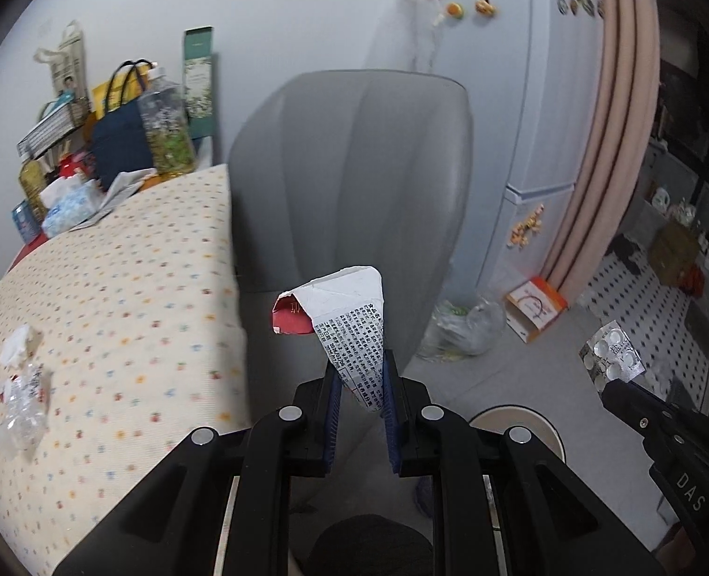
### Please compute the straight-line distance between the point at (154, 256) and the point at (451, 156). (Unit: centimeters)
About 35.8 cm

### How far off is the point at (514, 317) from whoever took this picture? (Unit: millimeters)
About 1051 mm

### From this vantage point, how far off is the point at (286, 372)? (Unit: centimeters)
About 49.8 cm

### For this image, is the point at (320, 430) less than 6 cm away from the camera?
No

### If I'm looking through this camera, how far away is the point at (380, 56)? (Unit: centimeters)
About 75.2 cm

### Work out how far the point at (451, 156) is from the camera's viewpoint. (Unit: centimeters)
About 29.1 cm

